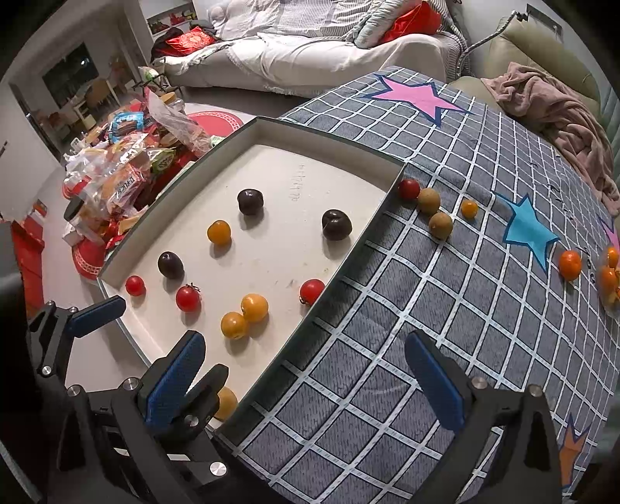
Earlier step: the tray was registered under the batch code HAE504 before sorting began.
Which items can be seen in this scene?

The scene contains a shallow tray, small red, orange and dark round fruits, a patterned cloth with stars, a pile of packaged goods, a sofa, an armchair with a blanket, and black gripper parts.

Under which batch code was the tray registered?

Batch code HAE504.

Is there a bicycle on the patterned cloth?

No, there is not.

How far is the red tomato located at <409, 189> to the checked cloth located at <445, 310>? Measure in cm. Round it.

approx 13 centimeters

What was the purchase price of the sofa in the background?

The photo does not show what the sofa cost, so its price cannot be determined.

